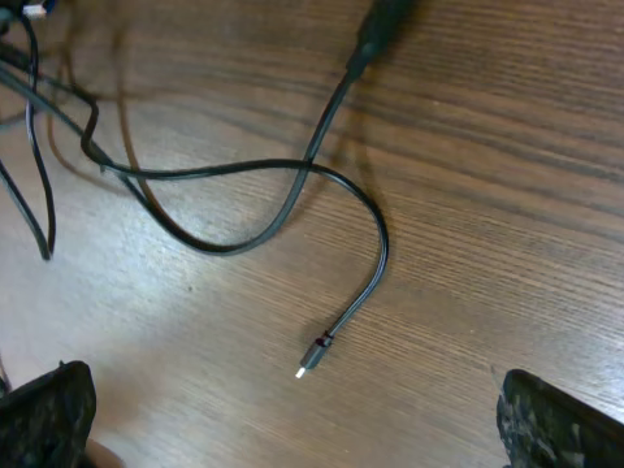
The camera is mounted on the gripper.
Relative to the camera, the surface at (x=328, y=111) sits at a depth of 0.167 m.
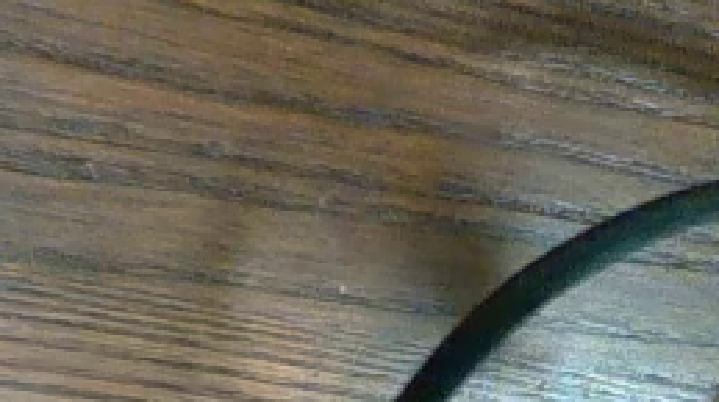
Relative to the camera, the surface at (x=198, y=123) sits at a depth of 0.094 m.
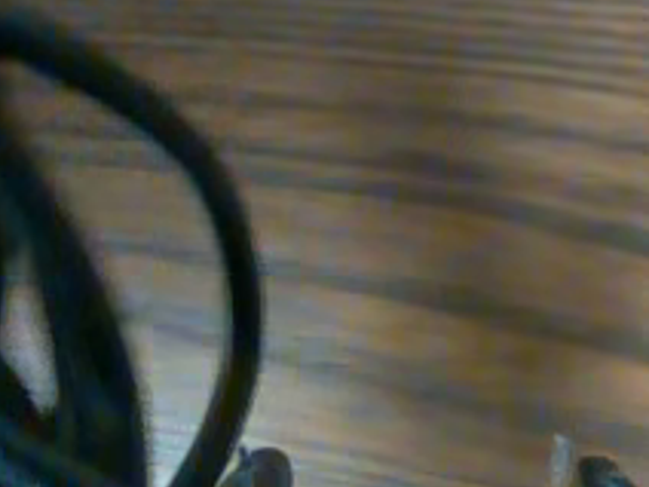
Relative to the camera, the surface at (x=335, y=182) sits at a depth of 0.118 m.
